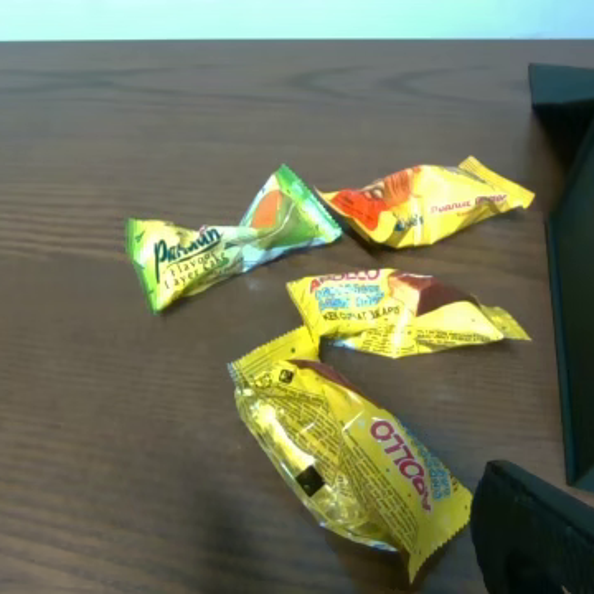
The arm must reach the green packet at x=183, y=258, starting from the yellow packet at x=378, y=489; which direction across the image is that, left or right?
Left.
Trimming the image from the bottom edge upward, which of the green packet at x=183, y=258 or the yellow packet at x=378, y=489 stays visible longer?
The green packet.
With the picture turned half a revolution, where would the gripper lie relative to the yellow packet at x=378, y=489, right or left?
Right.
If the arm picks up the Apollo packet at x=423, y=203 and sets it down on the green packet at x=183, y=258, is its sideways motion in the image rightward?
No.
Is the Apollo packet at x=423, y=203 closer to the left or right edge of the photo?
Right.
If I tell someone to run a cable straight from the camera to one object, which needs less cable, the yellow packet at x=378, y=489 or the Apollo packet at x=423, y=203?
The yellow packet.
